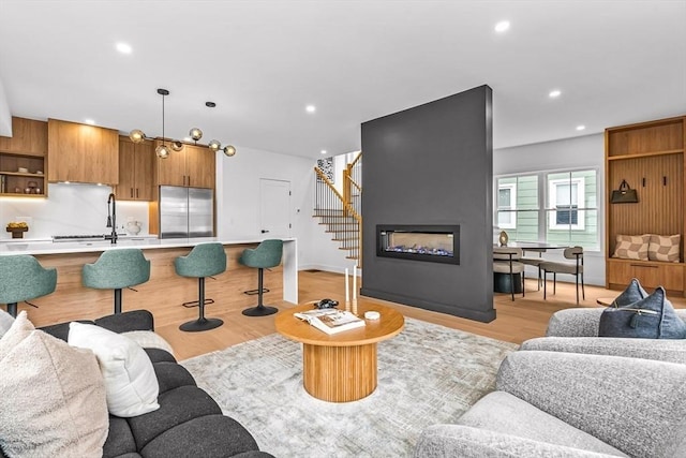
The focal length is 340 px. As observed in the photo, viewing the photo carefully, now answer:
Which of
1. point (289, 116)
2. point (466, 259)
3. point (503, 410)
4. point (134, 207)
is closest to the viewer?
point (503, 410)

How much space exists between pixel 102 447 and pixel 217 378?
61.1 inches

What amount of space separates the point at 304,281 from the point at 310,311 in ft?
13.5

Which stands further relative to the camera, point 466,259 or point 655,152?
point 655,152

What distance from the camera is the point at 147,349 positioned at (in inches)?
74.2

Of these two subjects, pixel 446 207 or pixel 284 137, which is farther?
pixel 284 137

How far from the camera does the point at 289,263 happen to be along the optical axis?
4.84 m

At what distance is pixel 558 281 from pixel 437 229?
3.67 m

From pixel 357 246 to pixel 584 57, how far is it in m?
5.56

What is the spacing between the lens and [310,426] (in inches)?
74.9

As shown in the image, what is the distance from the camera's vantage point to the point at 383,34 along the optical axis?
2801 mm

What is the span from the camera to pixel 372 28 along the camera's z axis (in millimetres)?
2707

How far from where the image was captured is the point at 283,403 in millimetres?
2137

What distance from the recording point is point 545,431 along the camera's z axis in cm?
120

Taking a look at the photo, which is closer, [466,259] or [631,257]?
[466,259]

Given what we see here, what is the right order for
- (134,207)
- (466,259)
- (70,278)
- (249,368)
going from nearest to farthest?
(249,368), (70,278), (466,259), (134,207)

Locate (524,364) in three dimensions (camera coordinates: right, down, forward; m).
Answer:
(0.79, 0.59, 1.48)

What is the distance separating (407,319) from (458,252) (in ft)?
3.26

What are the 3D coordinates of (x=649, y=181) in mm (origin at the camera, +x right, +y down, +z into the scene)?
(4824, -743, 5363)

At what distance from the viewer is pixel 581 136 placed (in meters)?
6.02

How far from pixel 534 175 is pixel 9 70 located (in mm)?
7726

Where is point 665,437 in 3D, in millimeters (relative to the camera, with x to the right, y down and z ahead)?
(1015, 655, 1072)

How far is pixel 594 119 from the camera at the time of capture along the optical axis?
5.04m
